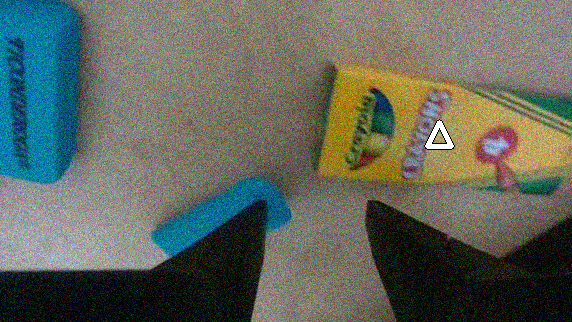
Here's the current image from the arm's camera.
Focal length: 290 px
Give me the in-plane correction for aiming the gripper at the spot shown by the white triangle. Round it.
4 centimetres to the right; 3 centimetres up
